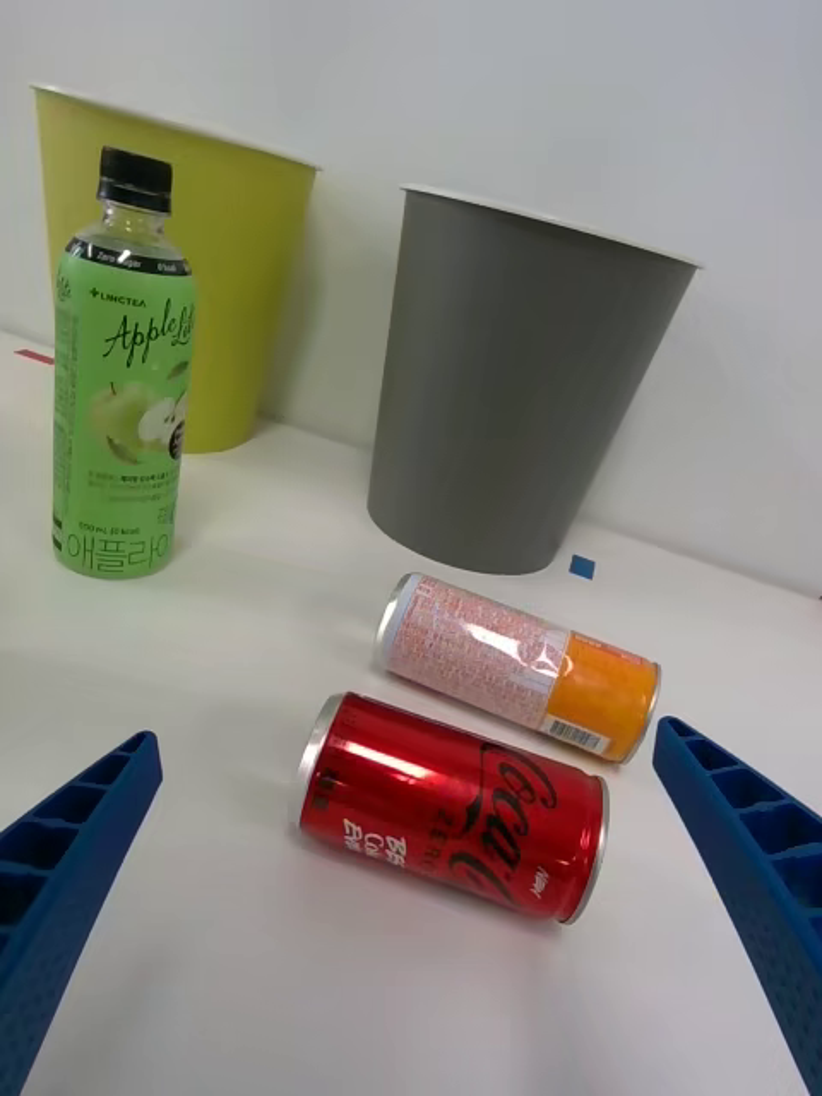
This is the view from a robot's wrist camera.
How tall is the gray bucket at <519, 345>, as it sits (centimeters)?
I'd say 22cm.

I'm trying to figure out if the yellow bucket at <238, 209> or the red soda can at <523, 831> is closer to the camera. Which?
The red soda can.

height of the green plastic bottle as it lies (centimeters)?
Its top is 20cm up.

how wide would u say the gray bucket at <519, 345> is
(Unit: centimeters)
17cm

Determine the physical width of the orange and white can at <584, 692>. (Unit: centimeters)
The orange and white can at <584, 692>: about 5cm.

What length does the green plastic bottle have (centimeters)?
It's 21cm long.

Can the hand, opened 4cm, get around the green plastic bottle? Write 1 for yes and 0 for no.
0

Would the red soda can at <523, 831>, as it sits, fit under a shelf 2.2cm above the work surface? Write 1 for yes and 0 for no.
0

